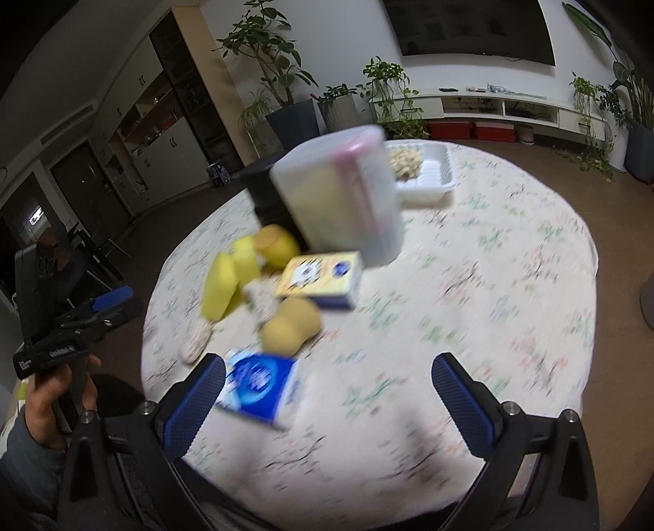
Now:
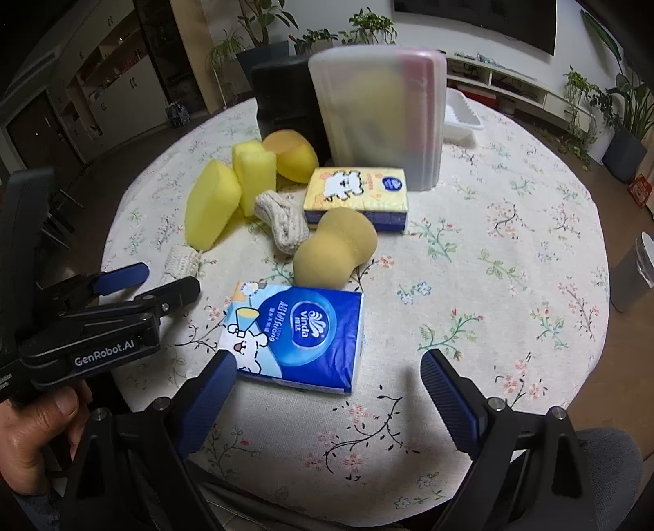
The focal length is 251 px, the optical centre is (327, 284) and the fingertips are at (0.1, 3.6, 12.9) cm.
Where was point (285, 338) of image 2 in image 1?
[245, 385]
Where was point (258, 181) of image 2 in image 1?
[247, 272]
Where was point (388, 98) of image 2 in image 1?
[331, 194]
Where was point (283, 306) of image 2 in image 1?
[247, 365]
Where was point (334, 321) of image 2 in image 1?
[275, 377]
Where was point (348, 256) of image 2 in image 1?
[294, 333]
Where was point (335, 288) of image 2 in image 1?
[284, 356]
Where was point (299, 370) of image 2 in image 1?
[250, 407]
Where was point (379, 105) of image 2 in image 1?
[326, 200]
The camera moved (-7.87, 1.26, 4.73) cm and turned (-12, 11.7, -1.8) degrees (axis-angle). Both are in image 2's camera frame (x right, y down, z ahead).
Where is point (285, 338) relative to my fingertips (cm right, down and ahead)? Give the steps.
In image 1: (245, 385)
Lens distortion: too large to triangulate
Estimated depth ≈ 11.8 cm
Right of the camera = (x - centre x) × depth / focal length = (285 - 327) × 11.8 / 251 = -2.0 cm
Down from the camera = (y - centre y) × depth / focal length = (338 - 284) × 11.8 / 251 = 2.5 cm
Offset = (right, down, depth) - fingertips = (-2.0, 2.5, 11.8) - (0.1, 3.6, 12.9) = (-2.1, -1.1, -1.1) cm
Would the fingertips close on that exact spot? maybe
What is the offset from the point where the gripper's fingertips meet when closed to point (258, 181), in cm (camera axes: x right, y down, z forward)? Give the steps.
In image 1: (247, 272)
Lens distortion: small
With the camera's turn undone = (247, 272) rotated by (12, -11.7, 1.8) degrees = (183, 210)
Parallax in x = 183 - 258 = -75 px
Pixels from centre = 183 - 327 = -144 px
Depth = (focal length × move right - pixels from centre × move ahead) / parallax = (251 × (-7.87) - (-144) × 4.73) / (-75) = (-1975.37 - (-681.12)) / (-75) = -1294.25 / (-75) = 17.3 cm
Right of the camera ≈ -5.2 cm
Down from the camera ≈ -7.8 cm
Offset = (right, down, depth) - fingertips = (-5.2, -7.8, 17.3) - (0.1, 3.6, 12.9) = (-5.3, -11.4, 4.4) cm
Would the fingertips close on that exact spot? no
